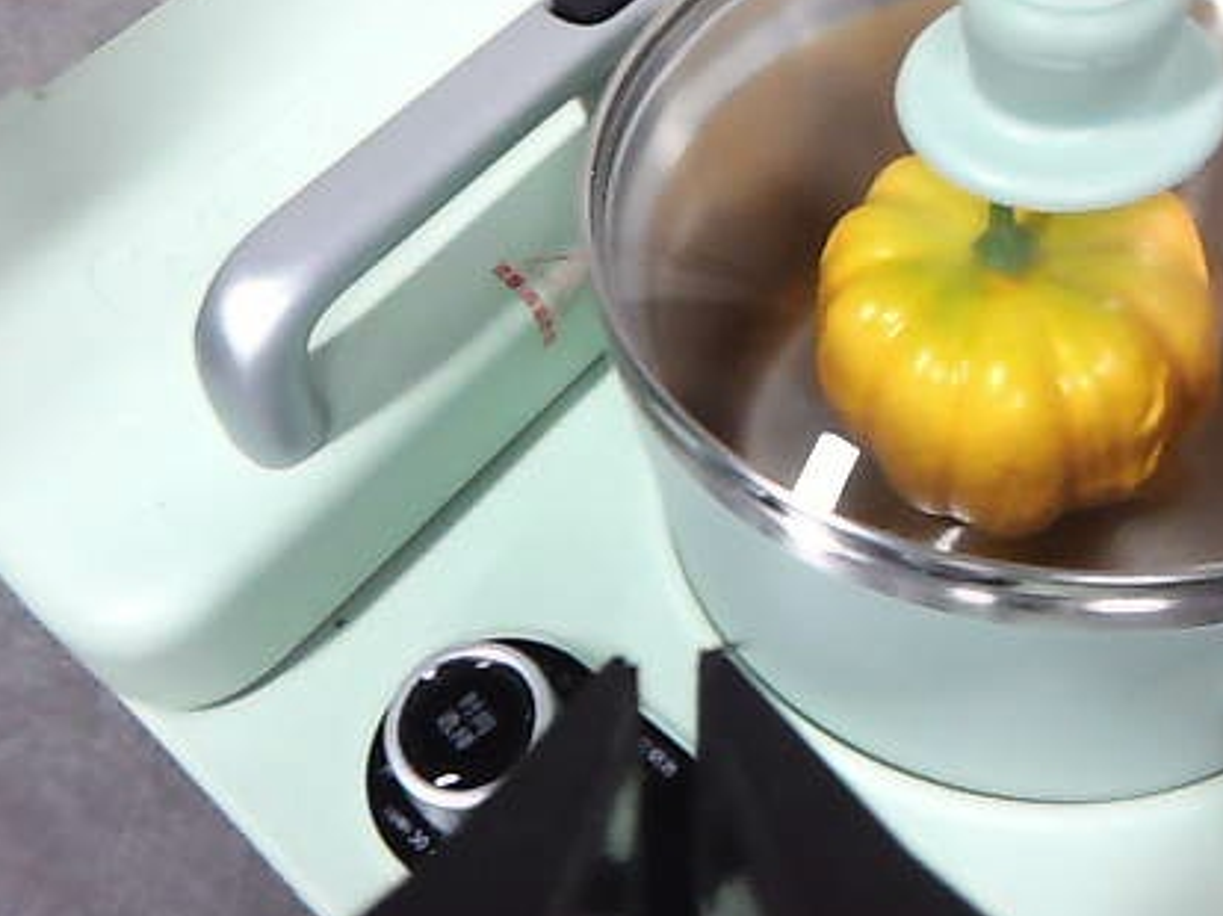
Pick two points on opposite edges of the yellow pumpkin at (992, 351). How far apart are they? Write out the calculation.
True size ≈ 7.7 cm
Opposite edges: (818, 327), (1216, 383)
Size in the image = sqrt((1216 - 818)^2 + (383 - 327)^2) = 402 px
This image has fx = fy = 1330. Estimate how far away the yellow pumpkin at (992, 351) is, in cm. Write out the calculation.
Depth = focal length * true size / size in the image = 1330 * 7.7 / 402 = 25.5 cm
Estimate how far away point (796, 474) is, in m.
0.273
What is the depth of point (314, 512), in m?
0.273
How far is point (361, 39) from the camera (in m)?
0.353
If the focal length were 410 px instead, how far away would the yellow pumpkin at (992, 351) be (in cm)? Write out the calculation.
Depth = focal length * true size / size in the image = 410 * 7.7 / 402 = 7.9 cm
